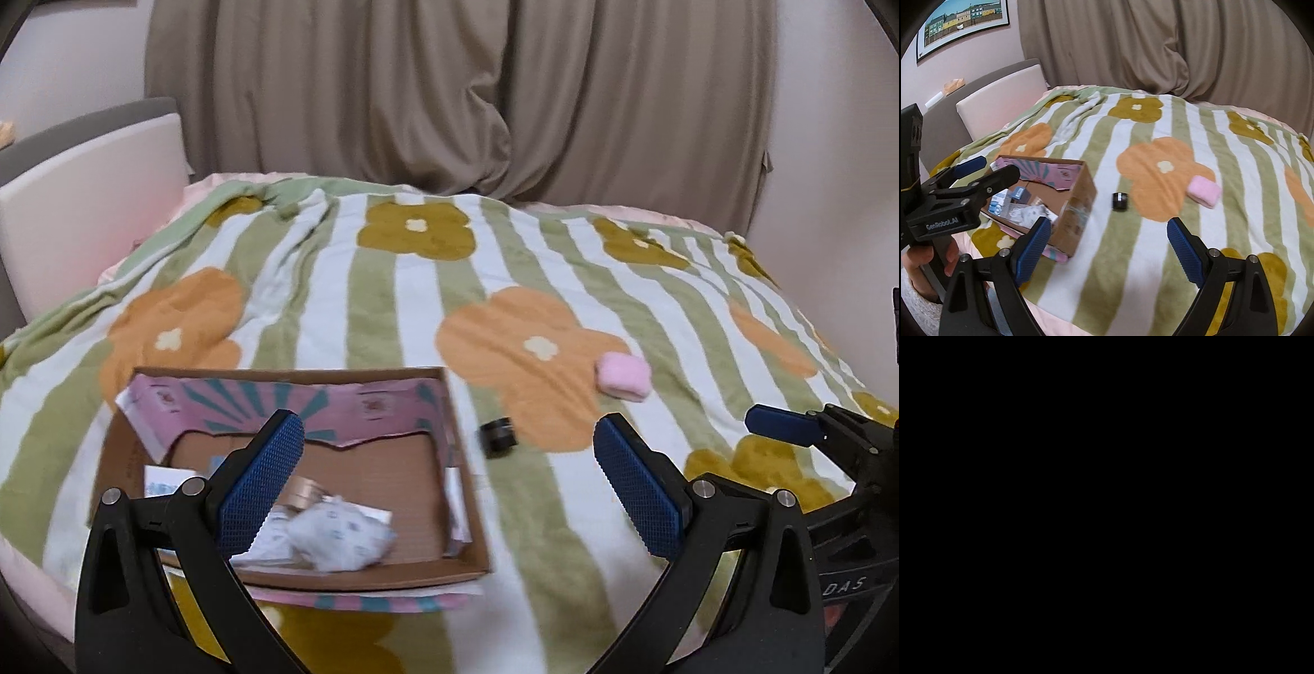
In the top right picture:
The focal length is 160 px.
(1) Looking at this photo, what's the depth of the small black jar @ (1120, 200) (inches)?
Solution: 13.2 inches.
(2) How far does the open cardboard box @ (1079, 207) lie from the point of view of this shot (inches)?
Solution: 11.4 inches.
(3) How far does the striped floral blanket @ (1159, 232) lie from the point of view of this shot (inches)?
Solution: 11.7 inches.
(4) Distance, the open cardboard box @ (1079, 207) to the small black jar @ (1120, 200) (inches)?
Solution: 3.6 inches.
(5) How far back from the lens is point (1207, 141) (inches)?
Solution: 18.2 inches.
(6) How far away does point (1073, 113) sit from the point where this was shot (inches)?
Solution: 25.0 inches.
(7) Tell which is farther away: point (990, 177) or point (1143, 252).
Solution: Point (1143, 252).
